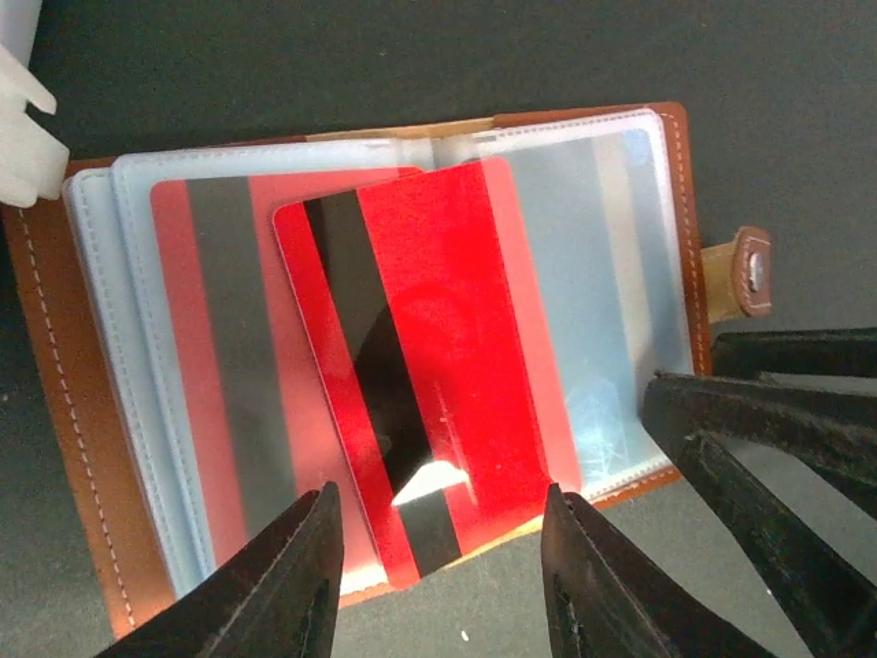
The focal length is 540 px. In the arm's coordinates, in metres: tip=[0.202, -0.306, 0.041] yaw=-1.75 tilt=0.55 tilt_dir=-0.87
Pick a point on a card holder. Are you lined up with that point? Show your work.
Card holder: at (62, 411)
Going straight down, the gripper lands at: (407, 483)
Error right in the image ≈ -0.065 m
Error up in the image ≈ 0.018 m
Image right, in the arm's axes = (cos(yaw), sin(yaw)) = (cos(-1.75), sin(-1.75)) = (-0.178, -0.984)
Image up, in the arm's axes = (-sin(yaw), cos(yaw)) = (0.984, -0.178)
Move = error right × image right + error up × image up = -0.065 × (-0.178, -0.984) + 0.018 × (0.984, -0.178) = (0.029, 0.061) m
New position = tip + move = (0.202, -0.306) + (0.029, 0.061) = (0.231, -0.245) m
Distance to move = √(0.029² + 0.061²) = 0.068 m
Lined up (within 0.02 m)? 0.068 ≥ 0.02, so no
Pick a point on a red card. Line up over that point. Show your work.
Red card: at (439, 357)
Going straight down, the gripper lands at: (407, 483)
Error right in the image ≈ 0.007 m
Error up in the image ≈ 0.027 m
Image right, in the arm's axes = (cos(yaw), sin(yaw)) = (cos(-1.75), sin(-1.75)) = (-0.178, -0.984)
Image up, in the arm's axes = (-sin(yaw), cos(yaw)) = (0.984, -0.178)
Move = error right × image right + error up × image up = 0.007 × (-0.178, -0.984) + 0.027 × (0.984, -0.178) = (0.025, -0.012) m
New position = tip + move = (0.202, -0.306) + (0.025, -0.012) = (0.227, -0.318) m
Distance to move = √(0.025² + (-0.012)²) = 0.028 m
Lined up to begin with (within 0.02 m)? 0.028 ≥ 0.02, so no
